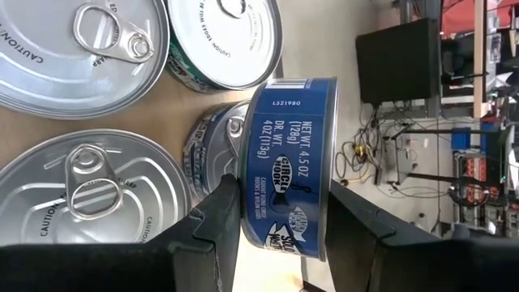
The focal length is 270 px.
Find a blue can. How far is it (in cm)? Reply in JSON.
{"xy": [287, 148], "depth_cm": 9.5}
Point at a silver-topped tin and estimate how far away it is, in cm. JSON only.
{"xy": [94, 189], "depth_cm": 11.3}
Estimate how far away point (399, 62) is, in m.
2.066
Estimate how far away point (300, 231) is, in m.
0.097
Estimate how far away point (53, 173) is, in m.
0.103
